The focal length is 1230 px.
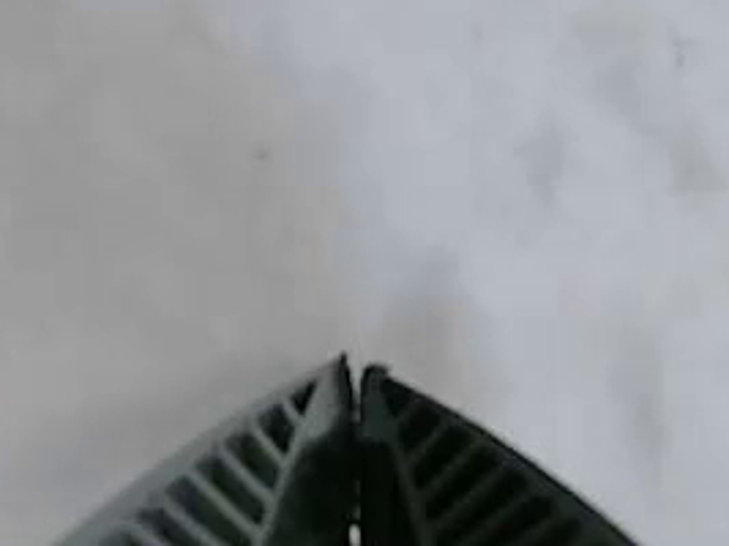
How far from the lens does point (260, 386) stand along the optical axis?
0.129 metres

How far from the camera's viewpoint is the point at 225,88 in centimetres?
12.0

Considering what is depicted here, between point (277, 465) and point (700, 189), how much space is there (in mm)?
49

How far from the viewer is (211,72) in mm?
120

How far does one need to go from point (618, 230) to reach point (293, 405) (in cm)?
3.6

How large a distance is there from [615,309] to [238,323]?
0.038 metres

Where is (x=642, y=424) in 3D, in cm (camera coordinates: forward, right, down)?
(12.6, 2.9, 1.6)

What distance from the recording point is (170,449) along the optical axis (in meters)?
0.132

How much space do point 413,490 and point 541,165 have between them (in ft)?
0.113

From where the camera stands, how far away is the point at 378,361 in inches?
5.00

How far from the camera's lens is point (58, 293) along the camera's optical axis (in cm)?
12.8

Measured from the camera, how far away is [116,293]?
12.7cm

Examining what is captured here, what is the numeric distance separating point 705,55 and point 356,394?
0.048 m

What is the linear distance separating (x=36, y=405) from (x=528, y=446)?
2.02 inches

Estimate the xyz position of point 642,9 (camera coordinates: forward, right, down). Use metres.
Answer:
(0.115, 0.026, -0.025)

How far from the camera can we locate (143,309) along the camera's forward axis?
0.419 feet

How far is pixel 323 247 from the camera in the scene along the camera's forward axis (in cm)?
12.4

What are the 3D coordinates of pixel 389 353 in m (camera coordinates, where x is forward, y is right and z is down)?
(0.127, 0.003, 0.008)
